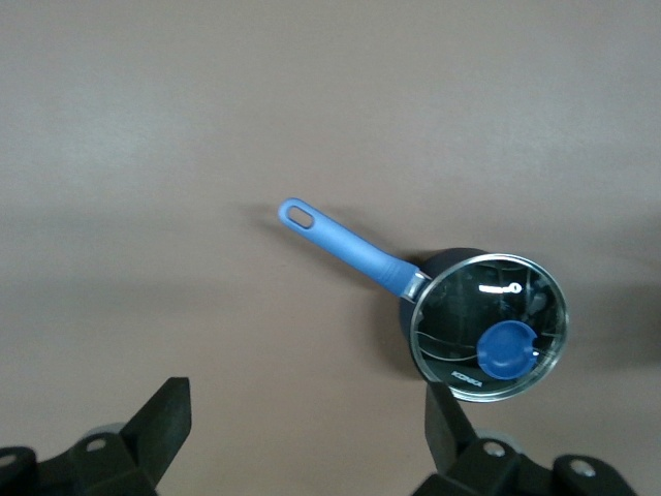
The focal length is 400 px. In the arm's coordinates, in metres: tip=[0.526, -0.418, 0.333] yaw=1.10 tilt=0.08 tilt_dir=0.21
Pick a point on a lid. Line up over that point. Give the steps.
Lid: at (490, 319)
Going straight down, the gripper lands at: (312, 262)
Error right in the image ~ 0.183 m
Error up in the image ~ -0.047 m
Image right, in the arm's axes = (cos(yaw), sin(yaw)) = (cos(1.10), sin(1.10)) = (0.454, 0.891)
Image up, in the arm's axes = (-sin(yaw), cos(yaw)) = (-0.891, 0.454)
Move = error right * image right + error up * image up = 0.183 * (0.454, 0.891) + (-0.047) * (-0.891, 0.454) = (0.125, 0.142) m
Goal = tip + move = (0.526, -0.418) + (0.125, 0.142) = (0.651, -0.276) m
Length of the move = sqrt(0.125**2 + 0.142**2) = 0.189 m
Lined up before moving (within 0.02 m)? 0.189 >= 0.02, so no
